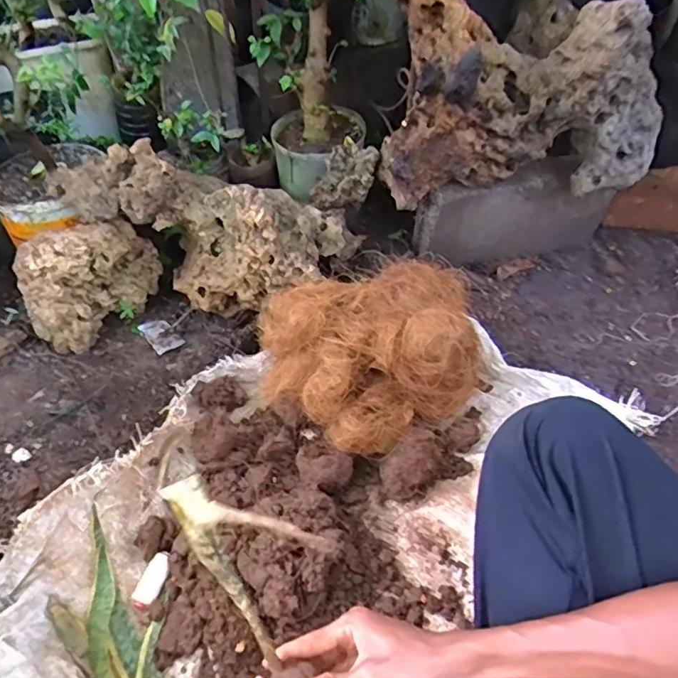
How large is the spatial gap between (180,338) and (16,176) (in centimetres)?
35.7

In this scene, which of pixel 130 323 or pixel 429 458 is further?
pixel 130 323

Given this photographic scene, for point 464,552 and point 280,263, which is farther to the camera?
point 280,263

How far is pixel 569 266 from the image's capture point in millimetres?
901

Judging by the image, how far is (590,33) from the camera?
0.592 metres

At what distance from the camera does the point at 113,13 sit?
76.7 centimetres

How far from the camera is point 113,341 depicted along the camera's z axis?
0.776 meters

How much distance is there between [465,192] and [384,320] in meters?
0.259

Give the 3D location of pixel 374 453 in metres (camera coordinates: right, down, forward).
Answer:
(0.040, 0.132, 0.646)

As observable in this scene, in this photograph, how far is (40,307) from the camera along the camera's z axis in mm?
714

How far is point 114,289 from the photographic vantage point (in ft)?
2.494

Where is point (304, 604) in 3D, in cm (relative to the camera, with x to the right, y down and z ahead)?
(-3.7, 26.6, 57.0)

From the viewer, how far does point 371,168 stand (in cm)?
77.6

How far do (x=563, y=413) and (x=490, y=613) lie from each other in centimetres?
18.4

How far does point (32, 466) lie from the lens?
0.663 meters

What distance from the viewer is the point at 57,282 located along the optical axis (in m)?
0.708

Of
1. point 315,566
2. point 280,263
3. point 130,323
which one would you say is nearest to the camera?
point 315,566

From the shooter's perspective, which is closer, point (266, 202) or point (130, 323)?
point (266, 202)

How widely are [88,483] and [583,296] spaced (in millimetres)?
746

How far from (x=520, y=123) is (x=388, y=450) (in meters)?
0.424

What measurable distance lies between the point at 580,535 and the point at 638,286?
541 mm

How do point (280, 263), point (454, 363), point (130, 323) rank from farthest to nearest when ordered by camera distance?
point (130, 323) > point (280, 263) > point (454, 363)

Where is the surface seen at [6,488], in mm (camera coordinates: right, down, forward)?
(-404, 181, 645)
